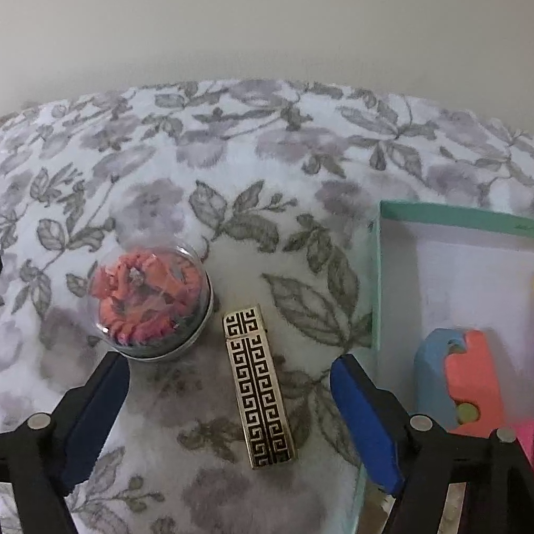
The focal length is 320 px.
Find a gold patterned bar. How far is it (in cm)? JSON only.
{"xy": [269, 440], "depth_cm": 12.6}
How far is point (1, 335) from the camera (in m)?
0.202
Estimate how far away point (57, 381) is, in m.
0.175
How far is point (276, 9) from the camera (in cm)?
26.0
